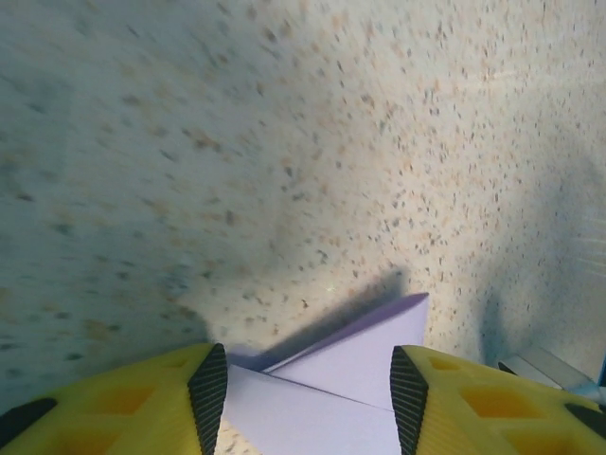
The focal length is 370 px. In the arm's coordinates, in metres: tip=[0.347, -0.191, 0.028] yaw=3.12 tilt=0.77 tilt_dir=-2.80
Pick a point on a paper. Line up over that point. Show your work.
Paper: pixel (323, 402)
Going straight down, the gripper lands at: (265, 334)
Gap right in the image ≈ 0.018 m
Gap up in the image ≈ -0.029 m
Image right, in the arm's axes = (cos(yaw), sin(yaw)) = (cos(3.12), sin(3.12)) = (-1.000, 0.022)
Image up, in the arm's axes = (-sin(yaw), cos(yaw)) = (-0.022, -1.000)
Move = gap right * image right + gap up * image up = 0.018 * (-1.000, 0.022) + (-0.029) * (-0.022, -1.000) = (-0.017, 0.029) m
Target = tip + move = (0.347, -0.191) + (-0.017, 0.029) = (0.330, -0.162) m
Length of the move = sqrt((-0.017)^2 + 0.029^2) = 0.034 m
Already lined up (within 0.02 m)? 0.034 >= 0.02, so no
